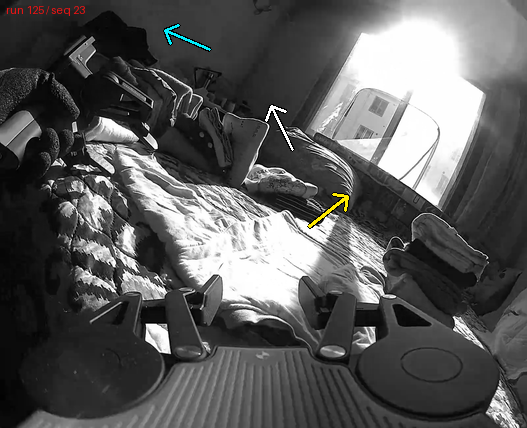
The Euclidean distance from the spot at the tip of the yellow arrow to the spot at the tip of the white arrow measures 1.292 m.
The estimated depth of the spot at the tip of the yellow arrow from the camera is 1.374 m.
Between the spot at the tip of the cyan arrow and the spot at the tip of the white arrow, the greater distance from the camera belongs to the spot at the tip of the white arrow.
